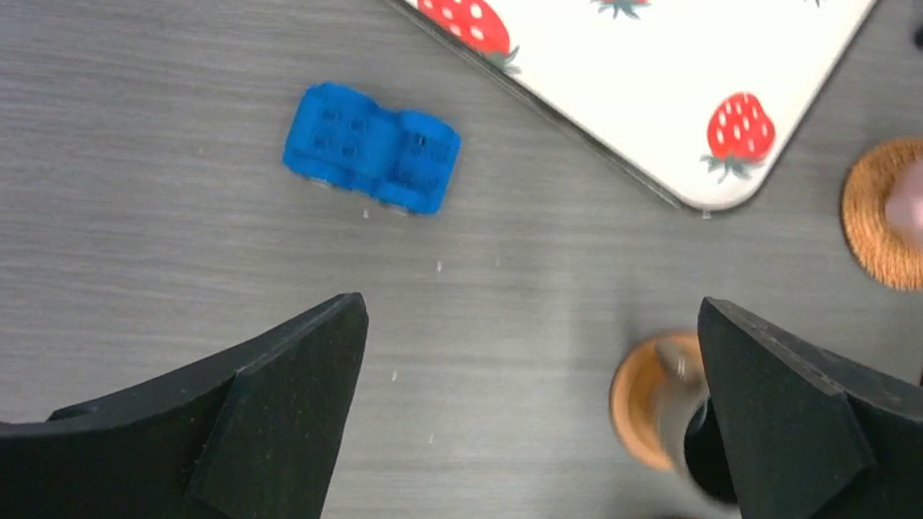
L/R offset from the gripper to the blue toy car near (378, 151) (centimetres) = 9 to the left
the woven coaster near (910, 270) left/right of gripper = right
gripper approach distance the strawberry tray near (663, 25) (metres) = 0.28
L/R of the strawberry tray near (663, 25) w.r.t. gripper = right
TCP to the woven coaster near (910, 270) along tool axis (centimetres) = 16
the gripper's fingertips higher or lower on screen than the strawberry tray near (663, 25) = lower
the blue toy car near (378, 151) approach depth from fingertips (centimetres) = 17
